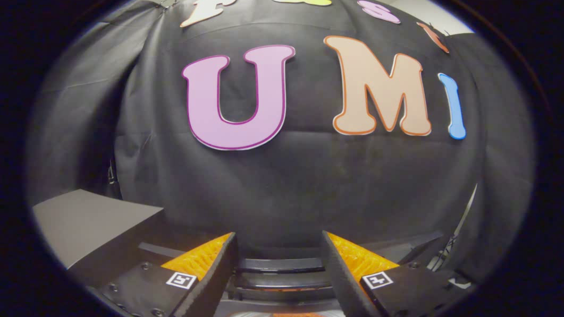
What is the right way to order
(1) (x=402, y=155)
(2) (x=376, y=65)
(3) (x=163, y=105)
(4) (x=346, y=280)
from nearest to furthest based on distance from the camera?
1. (4) (x=346, y=280)
2. (2) (x=376, y=65)
3. (1) (x=402, y=155)
4. (3) (x=163, y=105)

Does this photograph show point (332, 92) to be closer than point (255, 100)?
Yes

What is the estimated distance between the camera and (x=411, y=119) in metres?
0.352

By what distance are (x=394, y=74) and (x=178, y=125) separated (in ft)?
2.008

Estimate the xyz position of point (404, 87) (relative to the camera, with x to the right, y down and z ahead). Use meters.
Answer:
(0.314, -0.218, 0.333)

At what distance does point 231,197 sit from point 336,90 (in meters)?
0.411

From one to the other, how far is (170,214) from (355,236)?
61.1 centimetres

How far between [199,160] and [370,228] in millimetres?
532

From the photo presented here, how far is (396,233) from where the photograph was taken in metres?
0.404

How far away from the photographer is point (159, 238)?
0.630 feet

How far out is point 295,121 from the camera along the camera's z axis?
15.01 inches

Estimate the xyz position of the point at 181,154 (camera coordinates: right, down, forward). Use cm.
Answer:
(-29.6, -1.7, 45.4)

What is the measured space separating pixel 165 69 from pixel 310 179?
0.581 meters

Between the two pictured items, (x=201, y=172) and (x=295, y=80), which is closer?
(x=295, y=80)

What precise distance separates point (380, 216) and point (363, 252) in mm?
389

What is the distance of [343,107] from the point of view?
34.1cm

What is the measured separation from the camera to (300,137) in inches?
15.36

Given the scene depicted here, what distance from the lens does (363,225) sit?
1.348 feet

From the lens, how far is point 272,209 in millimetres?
440

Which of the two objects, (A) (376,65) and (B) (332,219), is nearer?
(A) (376,65)

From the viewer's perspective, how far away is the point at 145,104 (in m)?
0.404

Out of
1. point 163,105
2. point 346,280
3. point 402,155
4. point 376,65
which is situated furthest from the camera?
point 163,105

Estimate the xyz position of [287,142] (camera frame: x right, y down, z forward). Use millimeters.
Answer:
(13, -42, 398)
